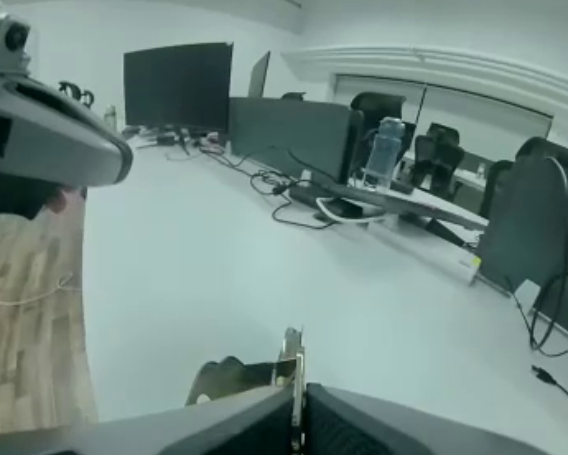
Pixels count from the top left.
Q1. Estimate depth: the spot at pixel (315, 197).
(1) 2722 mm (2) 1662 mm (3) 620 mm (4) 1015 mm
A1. 3

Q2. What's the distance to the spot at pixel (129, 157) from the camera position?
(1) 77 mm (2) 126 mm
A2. 2

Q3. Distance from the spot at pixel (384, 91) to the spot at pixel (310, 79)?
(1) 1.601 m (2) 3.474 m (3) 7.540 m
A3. 1

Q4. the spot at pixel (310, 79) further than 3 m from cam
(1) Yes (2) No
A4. 1

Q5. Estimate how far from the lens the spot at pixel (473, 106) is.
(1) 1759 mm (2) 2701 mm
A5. 2

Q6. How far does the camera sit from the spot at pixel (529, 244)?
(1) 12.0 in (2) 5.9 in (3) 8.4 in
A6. 1

